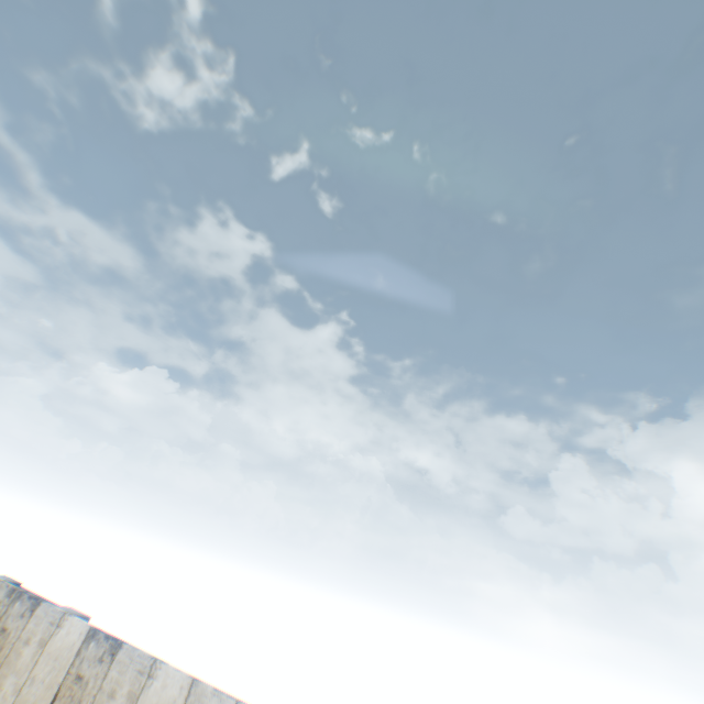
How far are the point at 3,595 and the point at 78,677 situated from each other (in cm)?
471

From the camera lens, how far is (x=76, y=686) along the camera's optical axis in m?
8.26

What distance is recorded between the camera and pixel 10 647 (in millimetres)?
9531

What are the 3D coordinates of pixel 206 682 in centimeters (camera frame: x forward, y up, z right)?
(745, -699, -308)

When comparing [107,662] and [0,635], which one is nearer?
[107,662]

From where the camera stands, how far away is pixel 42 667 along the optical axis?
886cm

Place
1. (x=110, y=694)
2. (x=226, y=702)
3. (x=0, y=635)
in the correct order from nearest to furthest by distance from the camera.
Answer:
(x=226, y=702), (x=110, y=694), (x=0, y=635)

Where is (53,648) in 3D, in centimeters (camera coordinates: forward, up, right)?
(906, -763, -769)

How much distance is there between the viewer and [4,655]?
31.0ft

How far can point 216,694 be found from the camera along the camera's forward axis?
282 inches

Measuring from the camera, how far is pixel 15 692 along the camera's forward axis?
870 cm

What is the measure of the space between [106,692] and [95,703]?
11.3 inches

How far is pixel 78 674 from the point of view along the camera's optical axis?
8.41 m

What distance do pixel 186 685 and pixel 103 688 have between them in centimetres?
230

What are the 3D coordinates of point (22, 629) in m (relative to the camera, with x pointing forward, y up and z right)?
(9.73, -7.68, -9.11)

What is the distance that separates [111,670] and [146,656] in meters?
0.96

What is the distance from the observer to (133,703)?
761cm

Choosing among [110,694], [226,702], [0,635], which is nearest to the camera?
[226,702]

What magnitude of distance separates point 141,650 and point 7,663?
14.5ft

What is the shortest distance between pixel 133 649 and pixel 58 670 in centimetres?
223

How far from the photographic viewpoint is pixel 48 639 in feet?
30.4

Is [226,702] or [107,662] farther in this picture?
[107,662]
